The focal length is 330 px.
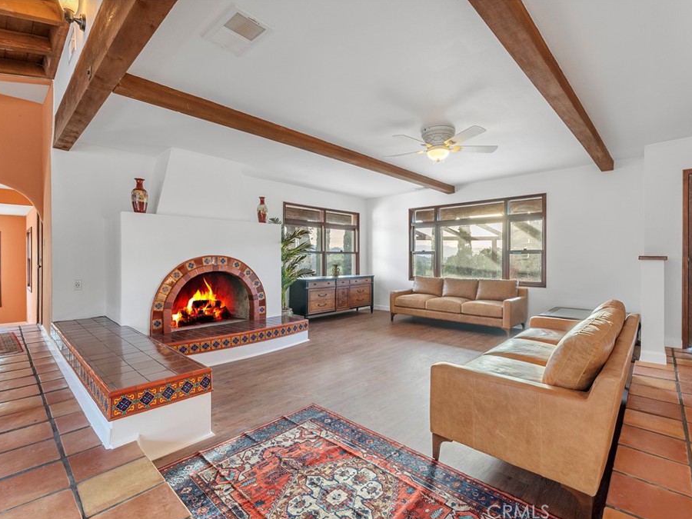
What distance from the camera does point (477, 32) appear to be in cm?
202

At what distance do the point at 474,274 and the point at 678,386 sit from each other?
12.6ft

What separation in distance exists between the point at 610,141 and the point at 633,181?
1155mm

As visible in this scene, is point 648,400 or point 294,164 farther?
point 294,164

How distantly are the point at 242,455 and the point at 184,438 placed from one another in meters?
0.46

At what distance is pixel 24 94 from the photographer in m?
4.22

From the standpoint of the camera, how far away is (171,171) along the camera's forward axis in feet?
14.0

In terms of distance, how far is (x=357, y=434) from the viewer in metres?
2.29

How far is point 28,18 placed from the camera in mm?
2721

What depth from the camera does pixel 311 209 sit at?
687cm

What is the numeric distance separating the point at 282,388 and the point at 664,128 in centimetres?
478

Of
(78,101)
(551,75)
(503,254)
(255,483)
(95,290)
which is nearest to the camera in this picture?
(255,483)

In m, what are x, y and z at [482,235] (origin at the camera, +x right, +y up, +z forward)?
(2.60, 0.45, 6.15)

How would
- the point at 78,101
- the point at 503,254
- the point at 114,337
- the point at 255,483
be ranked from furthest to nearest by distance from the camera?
the point at 503,254 > the point at 114,337 > the point at 78,101 > the point at 255,483

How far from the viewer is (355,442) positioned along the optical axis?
2182mm

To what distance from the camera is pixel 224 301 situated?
16.7 feet

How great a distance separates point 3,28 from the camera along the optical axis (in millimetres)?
3161

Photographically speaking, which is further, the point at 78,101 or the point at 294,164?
the point at 294,164

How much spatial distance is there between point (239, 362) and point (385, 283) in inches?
172

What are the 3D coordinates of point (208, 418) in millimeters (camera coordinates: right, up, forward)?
(-947, -1110, 2350)

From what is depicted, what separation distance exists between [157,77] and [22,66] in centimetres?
234

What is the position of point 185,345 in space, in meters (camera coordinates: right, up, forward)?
(-1.72, -0.93, 3.66)

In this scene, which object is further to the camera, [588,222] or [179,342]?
[588,222]
